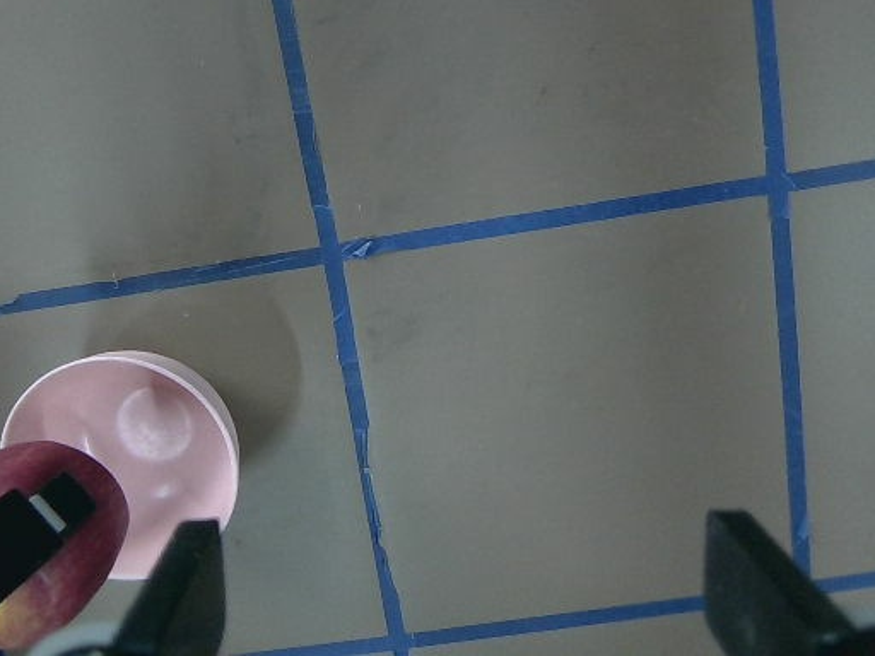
Measure the sideways offset of the apple at (x=60, y=588) from the jaws. A rough figure will do.
Left: 0.14 meters.
What is the lateral distance, with direction, from the gripper tips to the bowl at (x=140, y=412)? A rough figure will do.
Left: 0.16 meters.
What's the z-distance of the apple at (x=60, y=588) from the camera? A rough figure will do.
~0.30 meters.
What's the depth to the bowl at (x=140, y=412)? A rough figure will do.
~0.44 meters.
